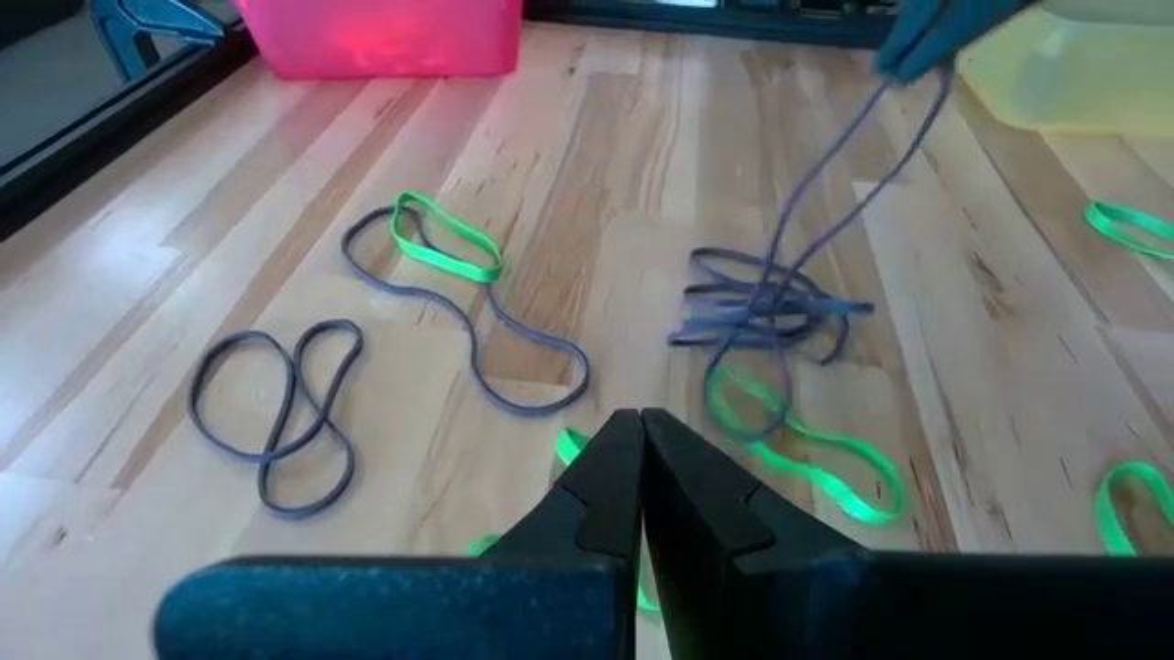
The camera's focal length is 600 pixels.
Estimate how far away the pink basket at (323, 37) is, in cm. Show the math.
Actual size ≈ 16.7 cm
Opposite edges: (254, 39), (518, 39)
Size in the image = 518 - 254 = 264 px
Depth = focal length · actual size / size in the image = 600 · 16.7 / 264 = 38.0 cm
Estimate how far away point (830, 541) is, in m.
0.06
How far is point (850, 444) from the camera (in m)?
0.21
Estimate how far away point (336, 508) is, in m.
0.19
